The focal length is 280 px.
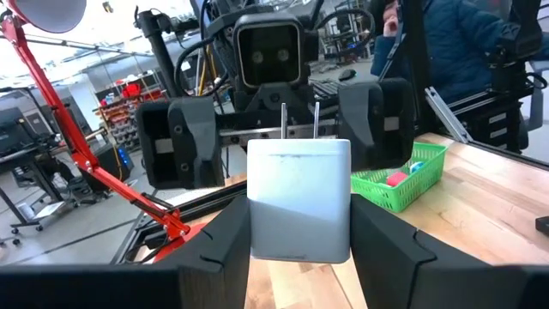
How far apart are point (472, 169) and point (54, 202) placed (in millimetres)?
4828

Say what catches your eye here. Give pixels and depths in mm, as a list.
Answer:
- white plug-in charger block [298,199]: 96 mm

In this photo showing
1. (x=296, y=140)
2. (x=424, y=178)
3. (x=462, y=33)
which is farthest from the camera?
(x=462, y=33)

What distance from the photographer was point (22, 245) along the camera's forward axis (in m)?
3.26

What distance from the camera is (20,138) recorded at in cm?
332.3

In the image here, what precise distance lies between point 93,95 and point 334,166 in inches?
215.36

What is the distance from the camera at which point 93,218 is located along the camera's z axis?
131.21 inches

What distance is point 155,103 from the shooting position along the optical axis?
177 millimetres

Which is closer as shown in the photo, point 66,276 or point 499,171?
point 66,276

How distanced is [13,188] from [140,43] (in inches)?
109.13

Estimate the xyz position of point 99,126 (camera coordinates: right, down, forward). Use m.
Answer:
(-3.011, -0.514, 4.659)

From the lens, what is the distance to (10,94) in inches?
149.93

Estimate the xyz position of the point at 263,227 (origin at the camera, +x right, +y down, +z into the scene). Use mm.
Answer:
(-5, 25, 98)

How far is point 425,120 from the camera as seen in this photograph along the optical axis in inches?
25.88

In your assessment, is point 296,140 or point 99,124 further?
point 99,124

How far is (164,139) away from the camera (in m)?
0.19

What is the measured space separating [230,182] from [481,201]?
0.54 m

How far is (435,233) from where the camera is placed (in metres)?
0.38
